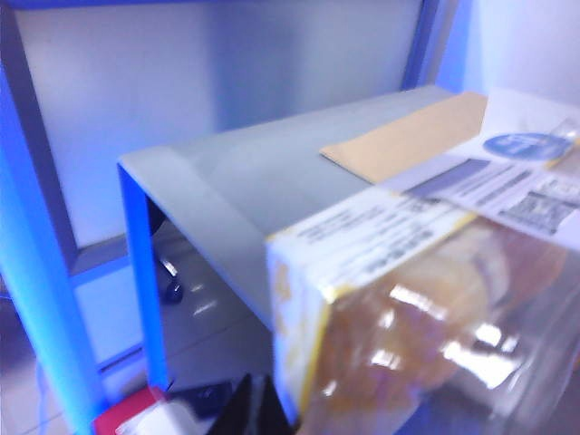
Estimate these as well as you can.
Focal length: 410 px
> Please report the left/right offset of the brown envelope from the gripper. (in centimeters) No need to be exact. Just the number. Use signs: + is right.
6
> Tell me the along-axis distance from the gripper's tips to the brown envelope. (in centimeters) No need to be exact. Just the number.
19
